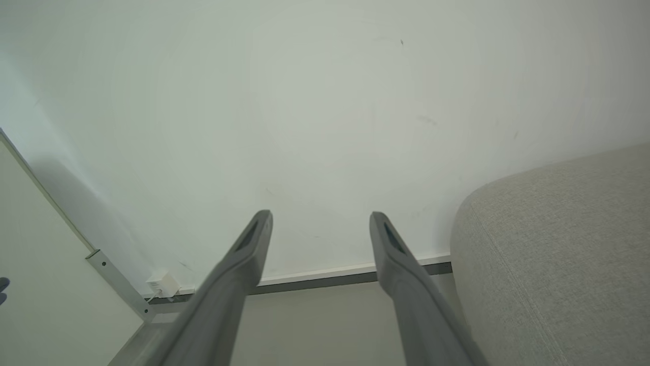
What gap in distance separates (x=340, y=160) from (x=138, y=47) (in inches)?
21.35

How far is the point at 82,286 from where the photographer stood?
72.8 centimetres

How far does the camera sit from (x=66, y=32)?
567 millimetres

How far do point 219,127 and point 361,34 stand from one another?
392 millimetres

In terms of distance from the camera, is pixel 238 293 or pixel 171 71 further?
pixel 171 71

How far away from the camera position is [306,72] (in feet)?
1.702

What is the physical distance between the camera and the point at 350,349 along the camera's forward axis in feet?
2.004

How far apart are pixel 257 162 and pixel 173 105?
0.249 metres

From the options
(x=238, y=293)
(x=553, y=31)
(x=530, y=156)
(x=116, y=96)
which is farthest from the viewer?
(x=116, y=96)

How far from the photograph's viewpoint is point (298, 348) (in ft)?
2.190

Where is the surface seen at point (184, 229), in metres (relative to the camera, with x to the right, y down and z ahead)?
(-0.463, 0.085, 0.827)

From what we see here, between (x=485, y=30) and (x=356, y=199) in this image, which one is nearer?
(x=485, y=30)

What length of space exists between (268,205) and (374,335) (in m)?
0.445

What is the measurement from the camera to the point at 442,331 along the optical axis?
6.1 cm

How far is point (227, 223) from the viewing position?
777mm

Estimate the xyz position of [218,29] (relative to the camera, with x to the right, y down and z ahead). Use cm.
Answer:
(-21.8, -36.8, 50.9)

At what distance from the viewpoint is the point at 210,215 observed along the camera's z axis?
774 mm

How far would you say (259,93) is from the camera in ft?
1.834

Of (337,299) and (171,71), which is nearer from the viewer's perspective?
(171,71)

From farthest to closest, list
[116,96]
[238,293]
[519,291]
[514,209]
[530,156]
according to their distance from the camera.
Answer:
[116,96], [530,156], [514,209], [519,291], [238,293]

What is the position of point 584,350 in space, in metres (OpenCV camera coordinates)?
(0.216, 0.120, 0.185)

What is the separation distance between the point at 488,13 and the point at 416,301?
1.847 feet

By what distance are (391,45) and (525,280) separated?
0.448 meters
